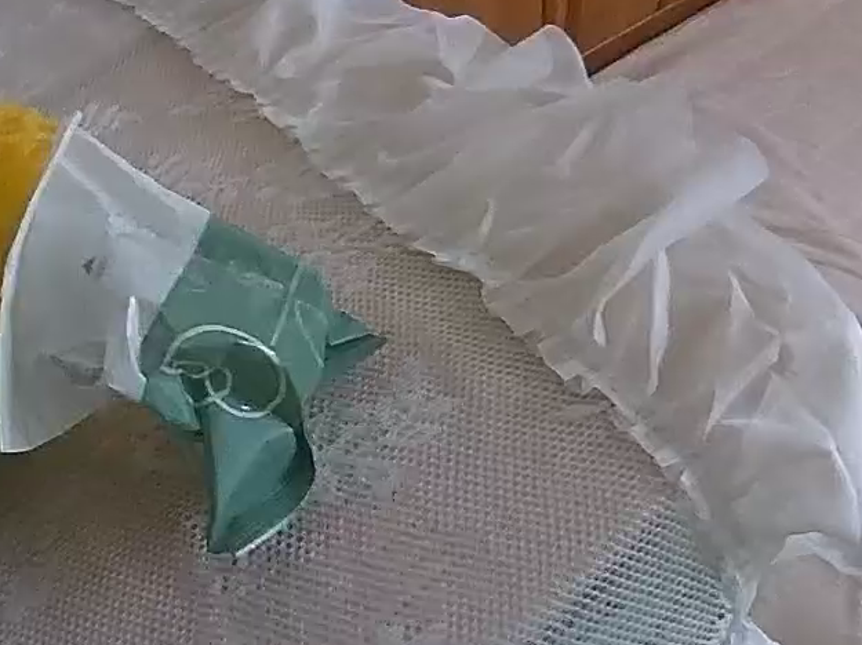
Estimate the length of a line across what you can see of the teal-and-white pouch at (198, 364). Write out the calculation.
Physical span ≈ 8.0 cm
Endpoints: (5, 269), (303, 416)
Apparent span = √((303 - 5)² + (416 - 269)²) = 332 px
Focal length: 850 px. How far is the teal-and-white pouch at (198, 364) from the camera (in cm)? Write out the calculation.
Depth = focal length · physical span / apparent span = 850 · 8.0 / 332 = 20.5 cm
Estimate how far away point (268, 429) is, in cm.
20.4
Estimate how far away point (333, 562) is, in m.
0.209
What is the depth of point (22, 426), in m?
0.191
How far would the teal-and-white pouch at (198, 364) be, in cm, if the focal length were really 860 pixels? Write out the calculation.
Depth = focal length · physical span / apparent span = 860 · 8.0 / 332 = 20.7 cm
